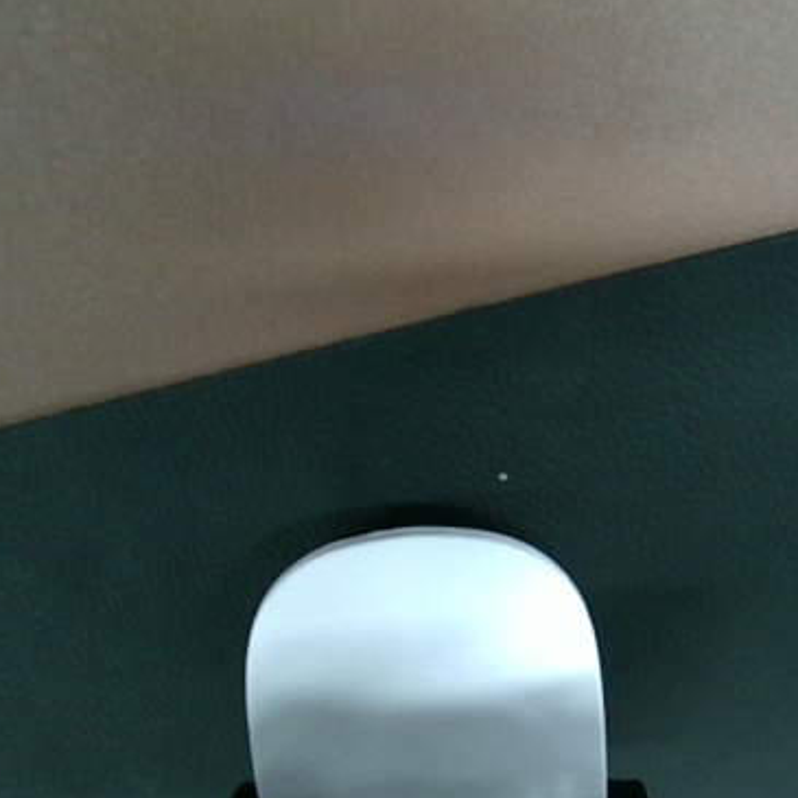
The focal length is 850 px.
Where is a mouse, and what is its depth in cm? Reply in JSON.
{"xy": [429, 713], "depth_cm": 14.5}
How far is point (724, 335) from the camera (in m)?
0.133
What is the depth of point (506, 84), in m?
0.112
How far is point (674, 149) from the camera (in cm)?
11.8
